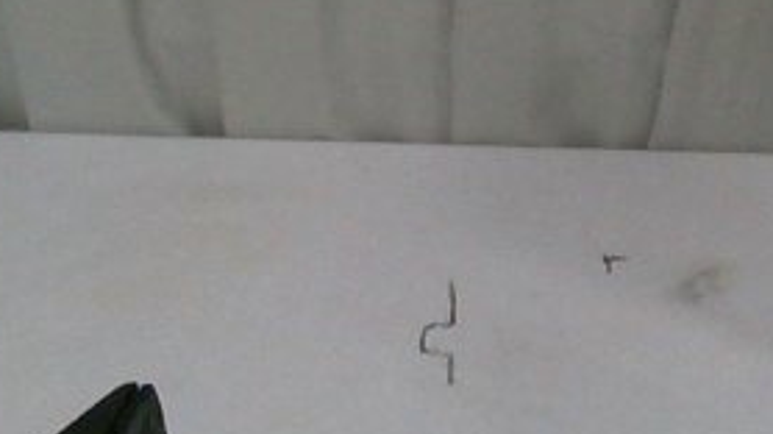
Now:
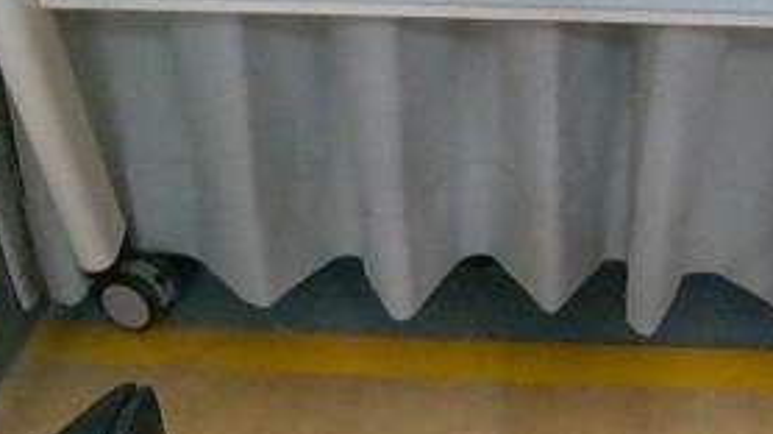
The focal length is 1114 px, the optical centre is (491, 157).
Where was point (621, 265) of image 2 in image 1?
hidden
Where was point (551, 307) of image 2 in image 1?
hidden
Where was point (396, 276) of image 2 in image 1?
hidden
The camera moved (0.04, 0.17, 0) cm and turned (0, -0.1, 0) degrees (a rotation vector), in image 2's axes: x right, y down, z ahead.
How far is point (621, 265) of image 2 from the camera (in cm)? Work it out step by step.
Same point in image 1: hidden, so can't triangulate
Depth by eye ≈ 99.0 cm
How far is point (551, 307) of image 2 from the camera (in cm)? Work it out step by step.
Same point in image 1: hidden, so can't triangulate
Depth by eye ≈ 93.9 cm
